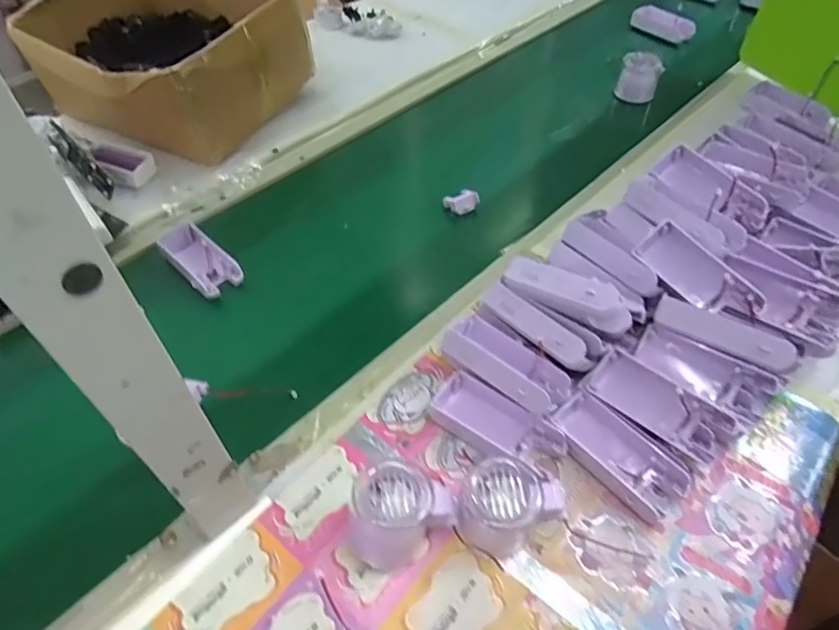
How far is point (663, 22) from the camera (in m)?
1.00
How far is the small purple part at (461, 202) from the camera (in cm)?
68.6
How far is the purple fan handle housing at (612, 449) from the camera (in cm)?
45.5
